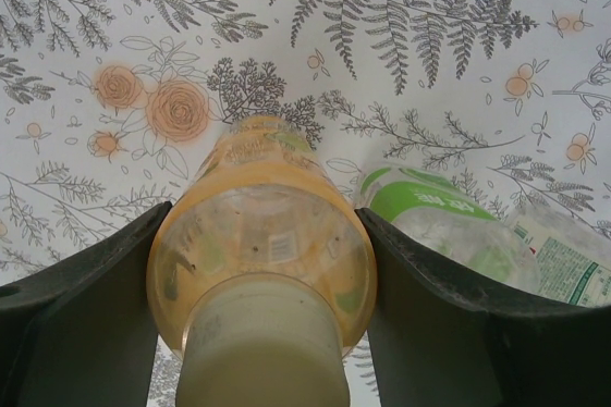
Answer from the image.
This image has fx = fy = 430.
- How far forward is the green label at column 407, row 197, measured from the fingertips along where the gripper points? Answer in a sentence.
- The along-axis distance from the fingertips to the green label at column 407, row 197 works out to 3.2 cm.
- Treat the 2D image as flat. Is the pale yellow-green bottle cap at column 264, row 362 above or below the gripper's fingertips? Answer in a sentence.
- The pale yellow-green bottle cap at column 264, row 362 appears below the gripper's fingertips in the 2D image.
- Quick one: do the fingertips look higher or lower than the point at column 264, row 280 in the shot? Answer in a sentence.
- In the shot, the fingertips appear higher than the point at column 264, row 280.
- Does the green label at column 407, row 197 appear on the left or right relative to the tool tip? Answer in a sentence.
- In this image, the green label at column 407, row 197 sits on the gripper's right.
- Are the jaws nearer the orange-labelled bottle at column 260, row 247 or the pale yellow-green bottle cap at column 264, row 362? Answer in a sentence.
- Relative to the fingertips, the closer of the orange-labelled bottle at column 260, row 247 and the pale yellow-green bottle cap at column 264, row 362 is the orange-labelled bottle.
